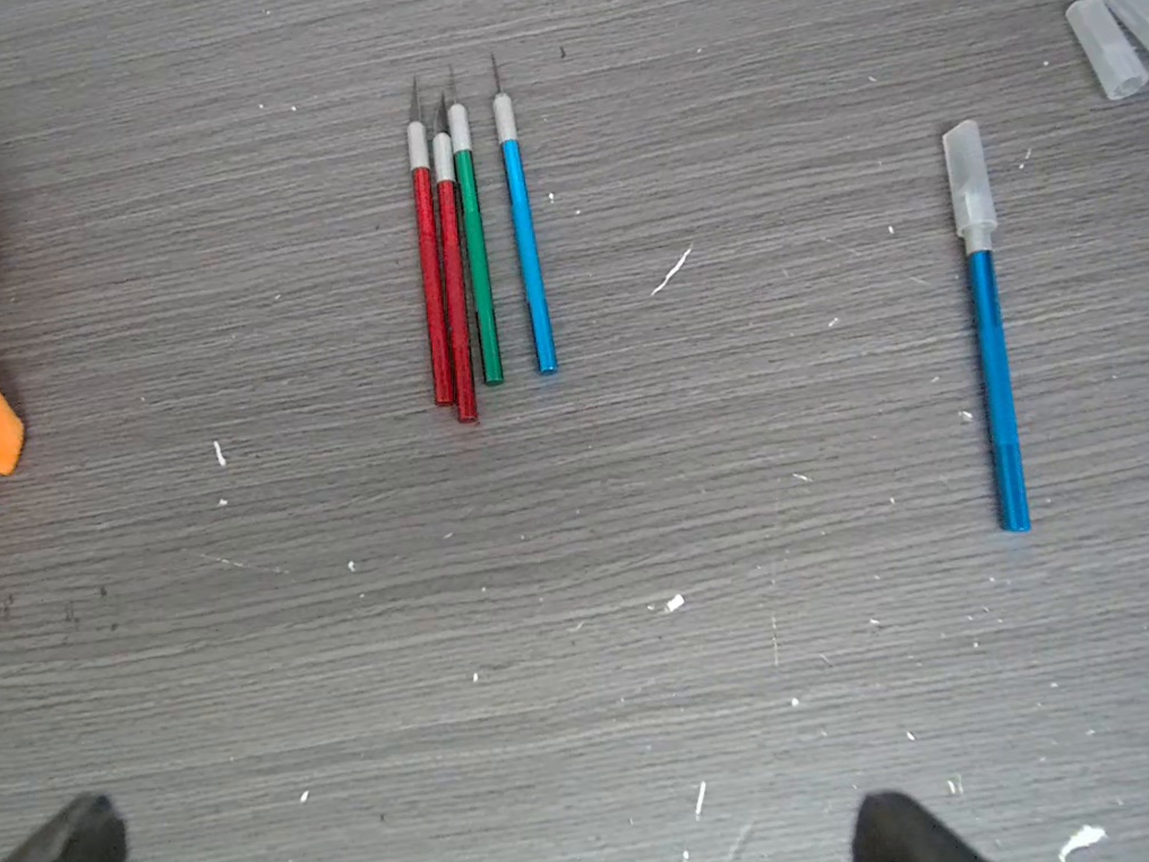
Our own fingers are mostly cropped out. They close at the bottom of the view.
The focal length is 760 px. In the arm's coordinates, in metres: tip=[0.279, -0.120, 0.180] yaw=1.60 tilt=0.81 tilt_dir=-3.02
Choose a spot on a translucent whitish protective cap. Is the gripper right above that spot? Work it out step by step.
Translucent whitish protective cap: at (1123, 75)
Spot straight below the gripper: (524, 755)
Error right in the picture ≈ 0.233 m
Error up in the picture ≈ 0.225 m
Picture right, in the arm's axes = (cos(yaw), sin(yaw)) = (cos(1.60), sin(1.60)) = (-0.029, 1.000)
Picture up, in the arm's axes = (-sin(yaw), cos(yaw)) = (-1.000, -0.029)
Move = error right × picture right + error up × picture up = 0.233 × (-0.029, 1.000) + 0.225 × (-1.000, -0.029) = (-0.232, 0.226) m
New position = tip + move = (0.279, -0.120) + (-0.232, 0.226) = (0.047, 0.106) m
Length of the move = √((-0.232)² + 0.226²) = 0.324 m
Lined up (within 0.02 m)? 0.324 ≥ 0.02, so no
